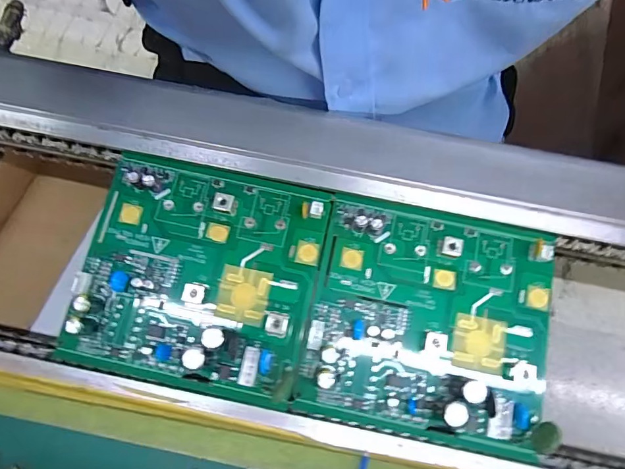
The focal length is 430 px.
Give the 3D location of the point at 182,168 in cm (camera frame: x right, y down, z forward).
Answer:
(-7.9, -4.0, 26.1)

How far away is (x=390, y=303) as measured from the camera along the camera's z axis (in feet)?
0.795

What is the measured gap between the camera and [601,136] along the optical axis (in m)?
0.503

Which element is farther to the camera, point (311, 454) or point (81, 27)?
point (81, 27)

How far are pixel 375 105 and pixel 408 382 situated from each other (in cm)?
16.3

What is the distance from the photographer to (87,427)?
0.211 metres

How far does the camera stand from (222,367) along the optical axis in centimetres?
23.2

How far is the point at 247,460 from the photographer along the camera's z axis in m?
0.211

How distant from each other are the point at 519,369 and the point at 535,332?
0.075ft

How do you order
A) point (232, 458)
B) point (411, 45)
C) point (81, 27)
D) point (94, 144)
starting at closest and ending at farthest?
point (232, 458) → point (411, 45) → point (94, 144) → point (81, 27)

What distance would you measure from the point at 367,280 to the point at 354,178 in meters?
0.060

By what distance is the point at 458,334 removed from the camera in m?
0.240

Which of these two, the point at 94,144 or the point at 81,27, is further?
the point at 81,27

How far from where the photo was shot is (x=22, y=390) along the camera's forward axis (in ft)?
0.726

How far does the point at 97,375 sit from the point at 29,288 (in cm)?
18.9

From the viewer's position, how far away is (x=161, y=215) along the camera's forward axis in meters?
0.254

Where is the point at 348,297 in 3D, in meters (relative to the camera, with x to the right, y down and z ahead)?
(0.020, 0.035, 0.243)

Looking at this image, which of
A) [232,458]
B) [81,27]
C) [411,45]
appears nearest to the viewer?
[232,458]

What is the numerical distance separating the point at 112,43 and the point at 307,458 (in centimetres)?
87.3

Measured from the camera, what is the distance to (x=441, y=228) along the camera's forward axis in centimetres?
25.2

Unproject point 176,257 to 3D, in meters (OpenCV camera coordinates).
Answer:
(-0.078, 0.013, 0.248)

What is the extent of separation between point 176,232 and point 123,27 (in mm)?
766

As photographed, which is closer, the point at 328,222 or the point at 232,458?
the point at 232,458
